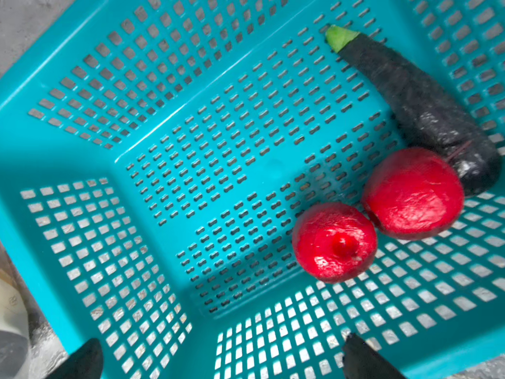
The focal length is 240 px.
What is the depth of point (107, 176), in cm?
24.2
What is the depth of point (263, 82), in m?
0.219
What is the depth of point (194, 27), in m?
0.171
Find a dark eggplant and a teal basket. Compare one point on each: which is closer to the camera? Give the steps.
Dark eggplant: pixel (437, 125), depth ≈ 17.6 cm
Teal basket: pixel (175, 122), depth ≈ 23.6 cm
Comparison: 17.6 < 23.6
Closer: dark eggplant
